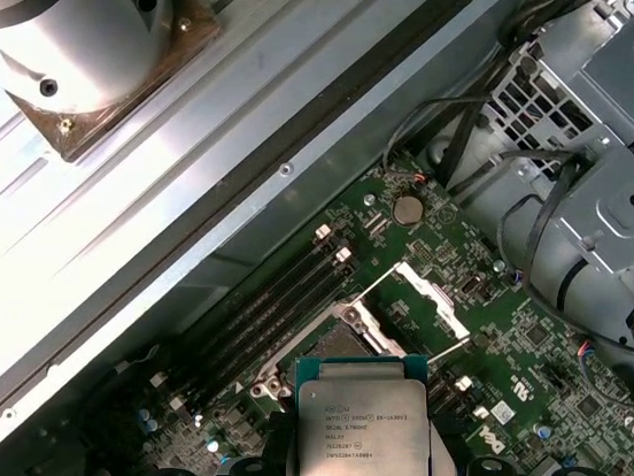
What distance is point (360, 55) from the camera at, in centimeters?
The camera is 33.7 centimeters from point (360, 55).
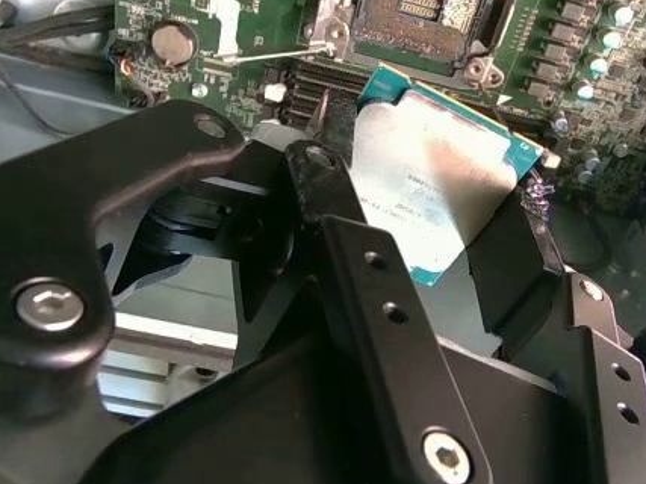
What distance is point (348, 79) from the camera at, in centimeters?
The camera is 30.1 centimeters from point (348, 79).
